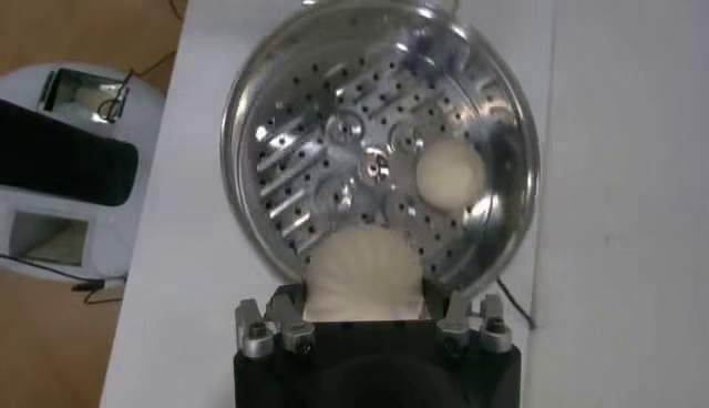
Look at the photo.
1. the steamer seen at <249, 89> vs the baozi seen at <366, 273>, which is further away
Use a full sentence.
Between the steamer seen at <249, 89> and the baozi seen at <366, 273>, the object deeper in the scene is the steamer.
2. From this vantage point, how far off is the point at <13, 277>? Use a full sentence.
The estimated depth of the point at <13, 277> from the camera is 107 centimeters.
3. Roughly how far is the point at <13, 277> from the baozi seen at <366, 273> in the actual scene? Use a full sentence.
Measured point to point, the point at <13, 277> and the baozi seen at <366, 273> are 133 centimeters apart.
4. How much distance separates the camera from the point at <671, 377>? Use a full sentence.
The picture puts the point at <671, 377> at a depth of 60 centimeters.
